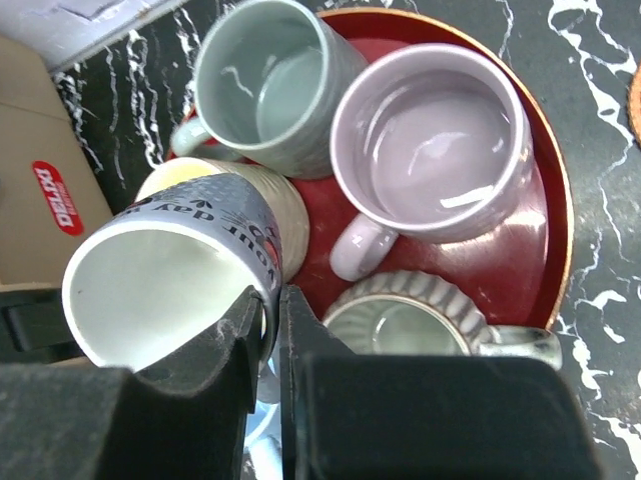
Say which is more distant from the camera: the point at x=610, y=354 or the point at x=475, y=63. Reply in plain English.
The point at x=610, y=354 is more distant.
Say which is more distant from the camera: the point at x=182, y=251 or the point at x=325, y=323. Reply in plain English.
The point at x=325, y=323 is more distant.
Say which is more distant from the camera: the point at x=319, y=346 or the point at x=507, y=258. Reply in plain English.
The point at x=507, y=258 is more distant.
